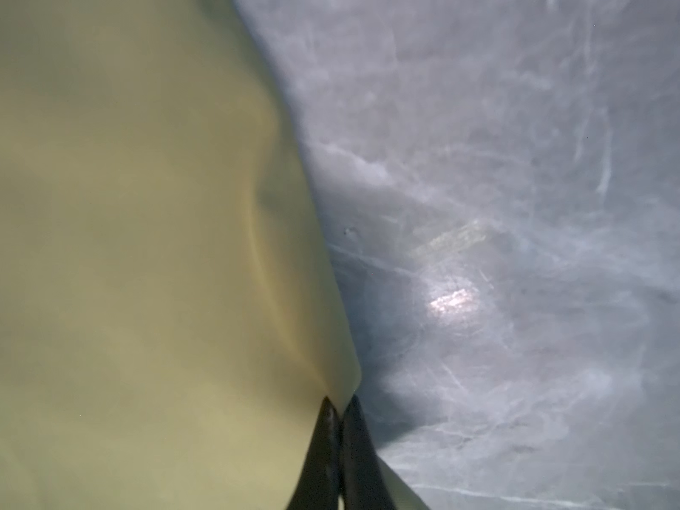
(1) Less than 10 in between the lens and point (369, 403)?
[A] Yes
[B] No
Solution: A
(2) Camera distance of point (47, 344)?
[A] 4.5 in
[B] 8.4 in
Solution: A
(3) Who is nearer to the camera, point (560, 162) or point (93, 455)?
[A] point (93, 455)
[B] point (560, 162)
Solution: B
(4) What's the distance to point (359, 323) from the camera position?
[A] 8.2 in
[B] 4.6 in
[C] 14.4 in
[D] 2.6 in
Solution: B
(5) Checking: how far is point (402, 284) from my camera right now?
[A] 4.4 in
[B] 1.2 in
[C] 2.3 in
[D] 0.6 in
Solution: A
